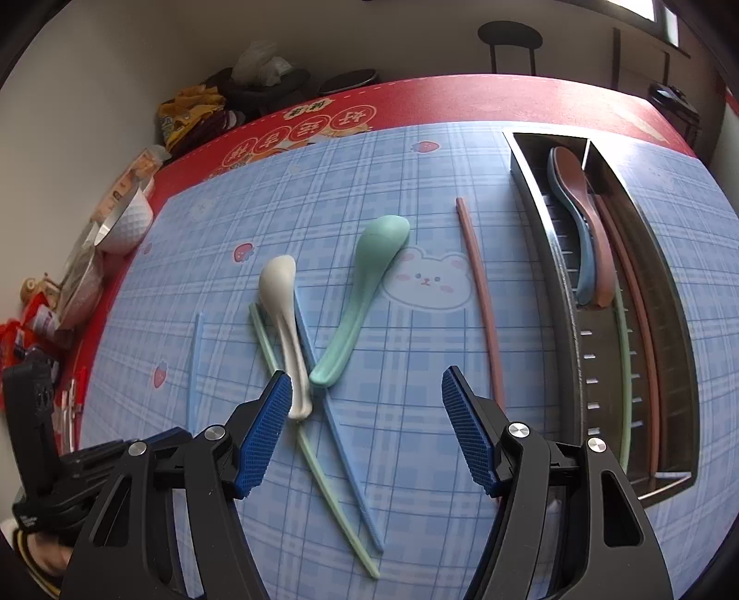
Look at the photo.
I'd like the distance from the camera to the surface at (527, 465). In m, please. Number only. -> 0.057
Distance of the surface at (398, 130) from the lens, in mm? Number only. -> 300
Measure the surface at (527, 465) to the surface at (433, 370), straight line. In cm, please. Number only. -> 10.9
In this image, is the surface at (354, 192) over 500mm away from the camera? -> No.
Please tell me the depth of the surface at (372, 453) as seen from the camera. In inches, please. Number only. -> 6.0
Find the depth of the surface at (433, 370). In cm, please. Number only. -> 16.6
